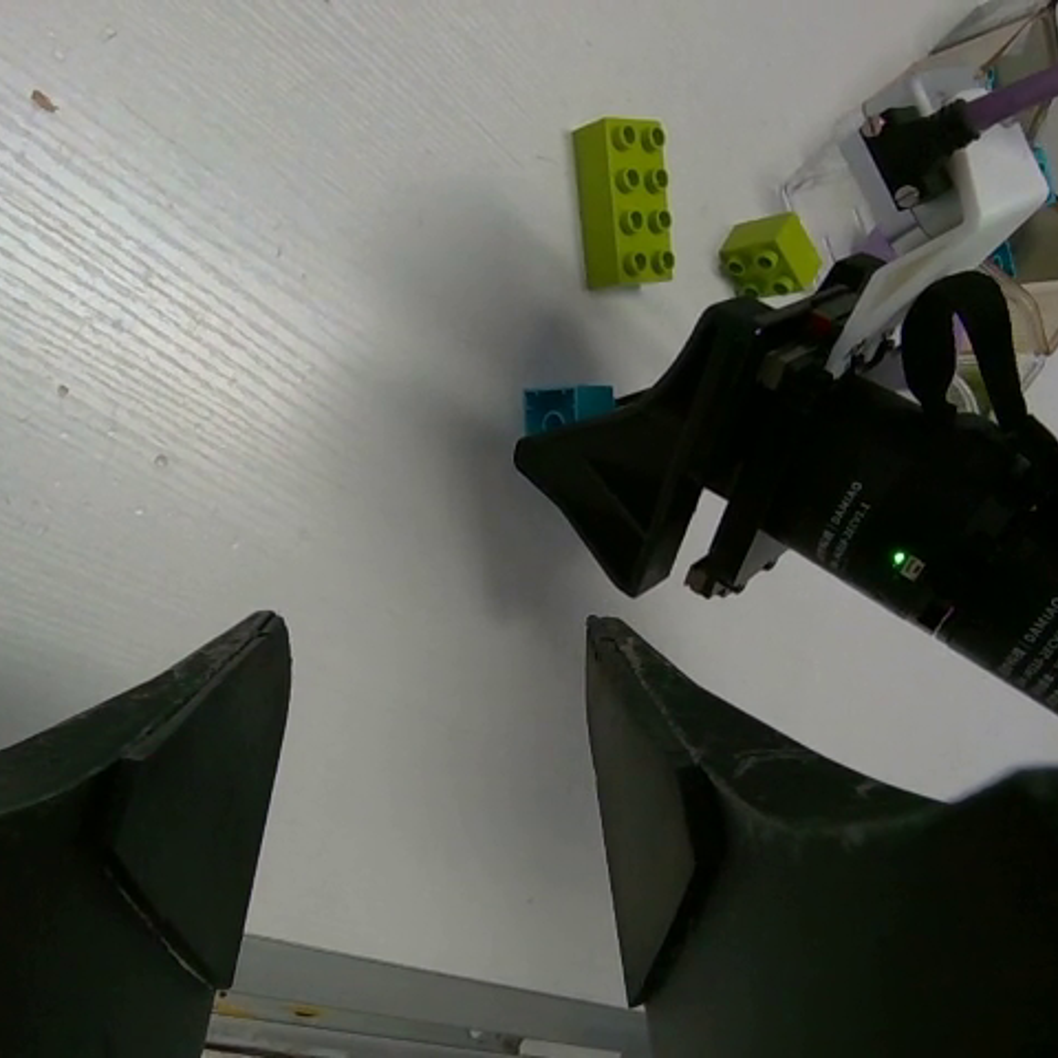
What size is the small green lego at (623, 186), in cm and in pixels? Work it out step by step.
Actual span ≈ 6.3 cm
Edges: (617, 118), (632, 283)
Apparent span = sqrt((632 - 617)^2 + (283 - 118)^2) = 166 px
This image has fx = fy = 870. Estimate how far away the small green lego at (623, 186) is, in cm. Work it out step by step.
Distance from the camera = focal length * actual span / apparent span = 870 * 6.3 / 166 = 33.0 cm
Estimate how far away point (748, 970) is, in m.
0.065
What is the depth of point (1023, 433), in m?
0.224
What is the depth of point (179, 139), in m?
0.261
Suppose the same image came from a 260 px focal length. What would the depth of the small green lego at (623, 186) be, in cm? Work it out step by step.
Distance from the camera = focal length * actual span / apparent span = 260 * 6.3 / 166 = 9.9 cm
